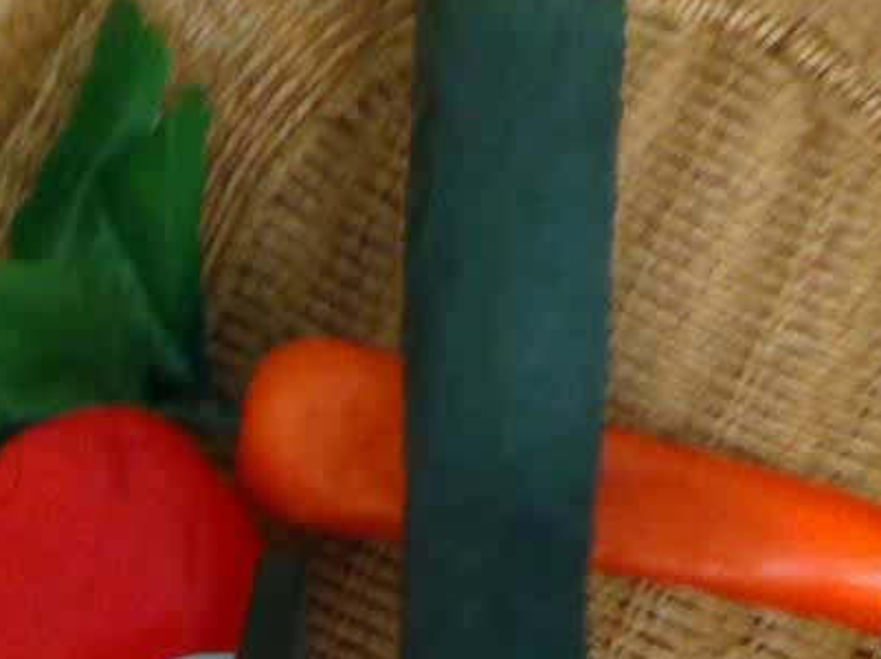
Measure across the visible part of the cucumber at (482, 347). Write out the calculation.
Physical size ≈ 3.6 cm
Endpoints: (404, 343), (608, 355)
Size in the image = √((608 − 404)² + (355 − 343)²) = 204 px
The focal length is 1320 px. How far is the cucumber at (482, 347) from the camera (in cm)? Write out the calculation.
Depth = focal length × physical size / size in the image = 1320 × 3.6 / 204 = 23.3 cm
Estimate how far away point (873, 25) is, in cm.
29.8
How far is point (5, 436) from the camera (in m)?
0.26
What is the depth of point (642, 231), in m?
0.30
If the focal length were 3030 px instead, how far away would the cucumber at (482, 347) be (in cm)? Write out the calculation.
Depth = focal length × physical size / size in the image = 3030 × 3.6 / 204 = 53.5 cm
